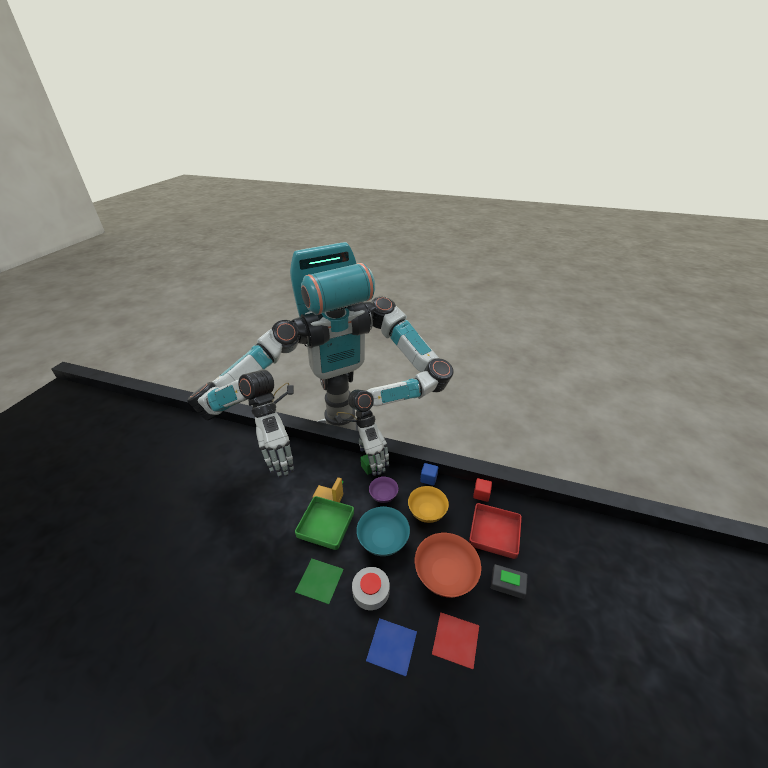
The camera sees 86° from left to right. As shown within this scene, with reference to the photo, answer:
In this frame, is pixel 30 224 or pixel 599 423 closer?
pixel 599 423

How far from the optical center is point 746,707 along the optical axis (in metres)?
0.905

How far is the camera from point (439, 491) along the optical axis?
131.0cm

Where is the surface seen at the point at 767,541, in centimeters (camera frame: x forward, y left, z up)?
(116.3, -109.5, -45.0)

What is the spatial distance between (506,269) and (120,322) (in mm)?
4072

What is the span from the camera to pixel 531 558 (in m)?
1.178

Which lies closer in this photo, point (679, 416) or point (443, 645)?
point (443, 645)

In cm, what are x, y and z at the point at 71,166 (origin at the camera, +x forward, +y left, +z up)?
(522.8, 401.2, 279.2)

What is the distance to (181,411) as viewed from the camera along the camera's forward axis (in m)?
1.678

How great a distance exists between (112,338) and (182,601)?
10.708ft

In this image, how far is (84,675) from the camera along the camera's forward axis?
0.957 metres

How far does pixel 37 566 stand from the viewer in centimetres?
116.4

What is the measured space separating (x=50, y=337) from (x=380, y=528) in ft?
12.679

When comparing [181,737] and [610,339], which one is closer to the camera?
[181,737]

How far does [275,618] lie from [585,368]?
295.1 centimetres

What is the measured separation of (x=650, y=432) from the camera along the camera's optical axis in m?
2.661

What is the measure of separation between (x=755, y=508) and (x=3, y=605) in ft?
10.595

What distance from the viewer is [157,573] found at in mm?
1147

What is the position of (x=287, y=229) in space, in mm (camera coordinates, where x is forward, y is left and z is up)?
(5894, 1397, 2236)

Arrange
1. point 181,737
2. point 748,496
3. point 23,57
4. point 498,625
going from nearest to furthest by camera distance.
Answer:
point 181,737 → point 498,625 → point 748,496 → point 23,57

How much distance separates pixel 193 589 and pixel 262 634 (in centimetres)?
24.2

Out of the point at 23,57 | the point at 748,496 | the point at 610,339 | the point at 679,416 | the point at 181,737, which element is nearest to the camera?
the point at 181,737

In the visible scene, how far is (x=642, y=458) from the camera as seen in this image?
2.488 metres
